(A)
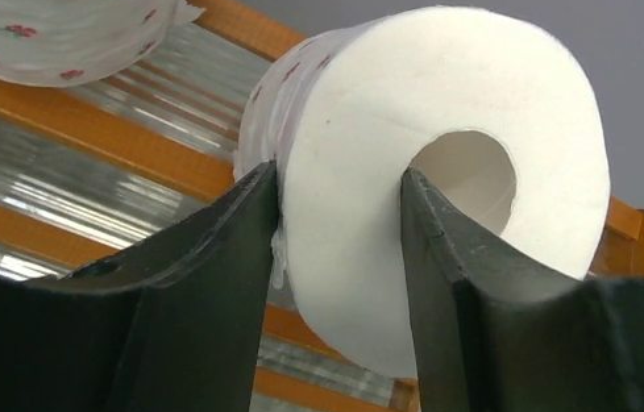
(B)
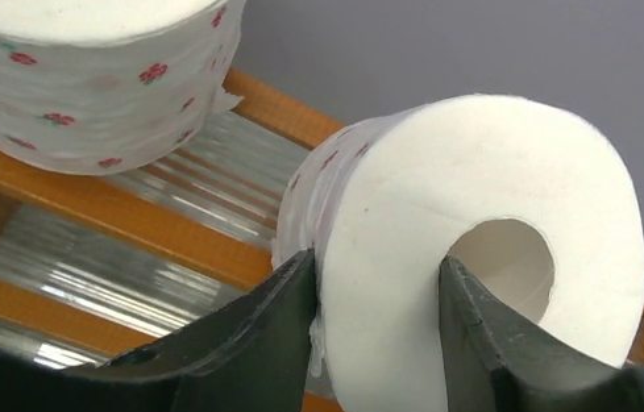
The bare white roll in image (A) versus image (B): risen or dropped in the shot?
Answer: risen
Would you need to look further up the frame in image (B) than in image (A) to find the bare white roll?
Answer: no
